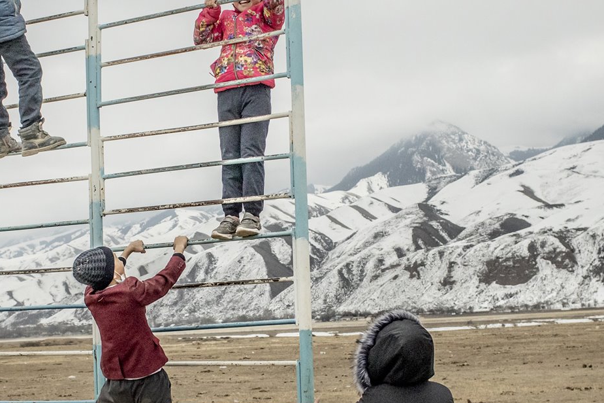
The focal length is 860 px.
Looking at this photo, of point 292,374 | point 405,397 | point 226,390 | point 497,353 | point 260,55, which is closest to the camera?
point 405,397

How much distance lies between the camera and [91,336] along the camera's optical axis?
6.12 m

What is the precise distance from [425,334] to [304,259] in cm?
90

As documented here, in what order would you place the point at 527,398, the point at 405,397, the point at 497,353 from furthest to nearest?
1. the point at 497,353
2. the point at 527,398
3. the point at 405,397

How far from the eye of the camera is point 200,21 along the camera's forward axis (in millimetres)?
5571

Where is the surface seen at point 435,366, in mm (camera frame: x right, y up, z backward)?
(4418, -5453, -28522)

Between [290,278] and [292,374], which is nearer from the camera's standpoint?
[290,278]

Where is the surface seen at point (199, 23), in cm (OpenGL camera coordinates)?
(-66, 114, -557)

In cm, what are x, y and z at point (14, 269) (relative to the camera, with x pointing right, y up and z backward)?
(-197, -46, -575)

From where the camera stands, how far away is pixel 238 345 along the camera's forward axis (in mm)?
53666

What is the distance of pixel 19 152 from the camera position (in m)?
5.65

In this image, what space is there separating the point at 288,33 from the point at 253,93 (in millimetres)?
435

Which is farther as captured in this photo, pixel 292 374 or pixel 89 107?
pixel 292 374

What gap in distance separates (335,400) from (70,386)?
432 inches

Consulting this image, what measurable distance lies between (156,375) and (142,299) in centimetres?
51

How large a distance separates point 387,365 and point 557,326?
172ft

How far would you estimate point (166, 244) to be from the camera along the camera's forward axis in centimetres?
594

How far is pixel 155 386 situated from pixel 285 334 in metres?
62.4

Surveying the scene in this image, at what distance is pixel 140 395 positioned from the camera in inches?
204

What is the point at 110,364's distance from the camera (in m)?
5.19

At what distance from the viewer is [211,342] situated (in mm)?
65101

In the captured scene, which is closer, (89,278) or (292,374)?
(89,278)

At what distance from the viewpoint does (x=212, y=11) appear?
5.60m
